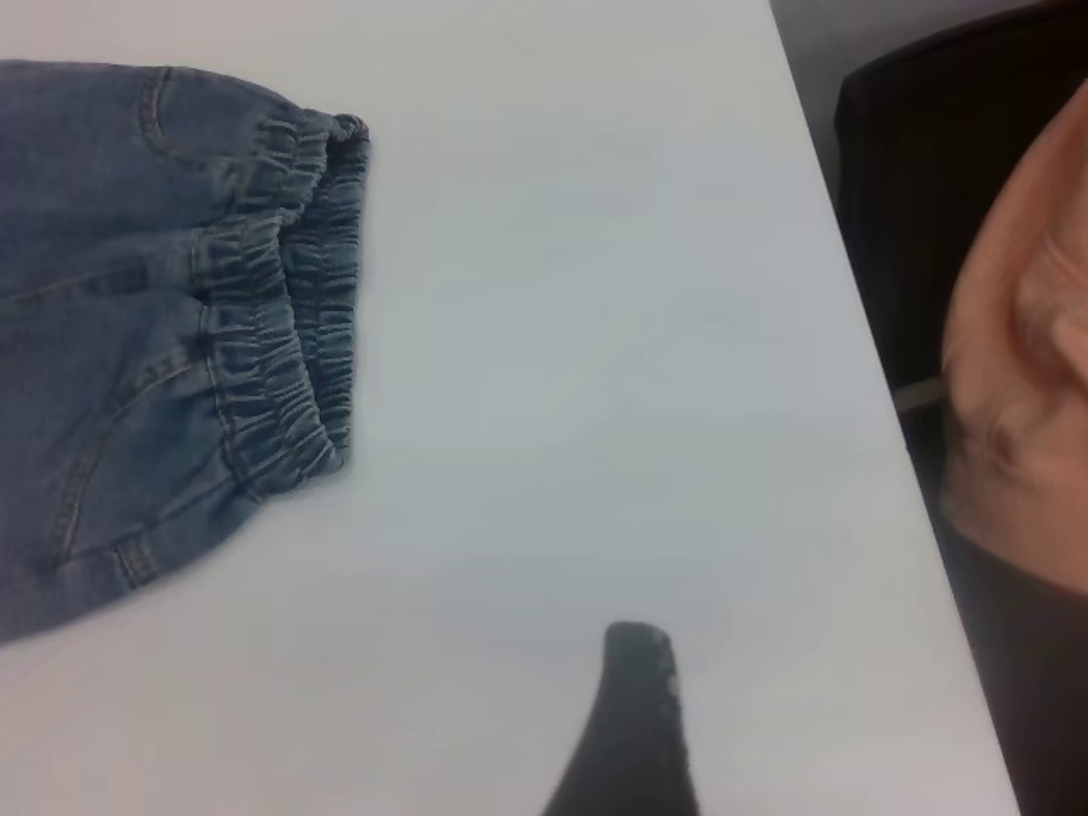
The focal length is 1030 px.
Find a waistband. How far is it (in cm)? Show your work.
Location: (277, 264)
Edges: (201, 298), (354, 307)
Apparent span = √((354 - 201)² + (307 - 298)²) = 153 px
Physical span ≈ 7.3 cm
Distance = focal length · physical span / apparent span = 1030 · 7.3 / 153 = 49.1 cm
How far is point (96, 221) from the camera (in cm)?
53.5
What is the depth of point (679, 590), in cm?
43.3
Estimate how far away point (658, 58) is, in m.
0.612
